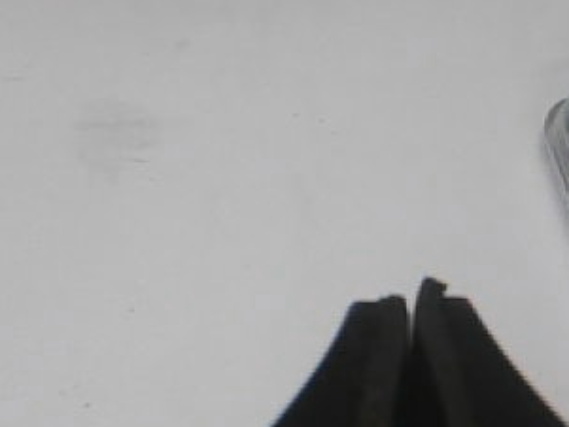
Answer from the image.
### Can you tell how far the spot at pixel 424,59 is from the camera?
~46.6 cm

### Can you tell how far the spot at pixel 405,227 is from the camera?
~42.8 cm

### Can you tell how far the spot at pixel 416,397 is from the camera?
~11.1 cm

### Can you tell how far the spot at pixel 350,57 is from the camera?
~46.8 cm

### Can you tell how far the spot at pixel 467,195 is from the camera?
~43.3 cm

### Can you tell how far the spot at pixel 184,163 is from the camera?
~44.6 cm

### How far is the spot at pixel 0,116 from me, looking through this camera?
~45.9 cm

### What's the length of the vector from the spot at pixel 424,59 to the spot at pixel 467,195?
~7.9 cm

